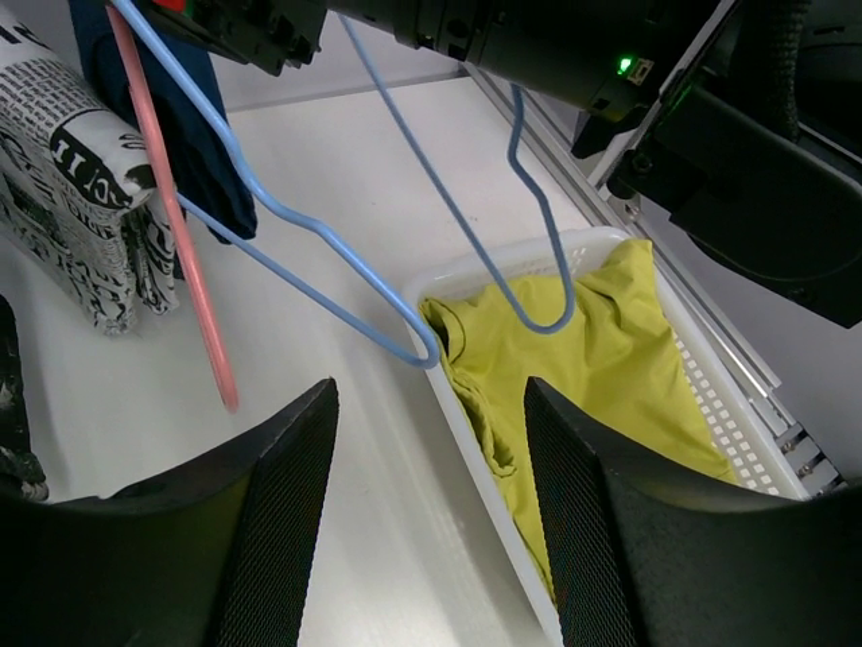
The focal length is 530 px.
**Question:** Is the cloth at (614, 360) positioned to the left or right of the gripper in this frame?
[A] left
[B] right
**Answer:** [B] right

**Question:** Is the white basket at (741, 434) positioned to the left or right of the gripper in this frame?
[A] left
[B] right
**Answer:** [B] right

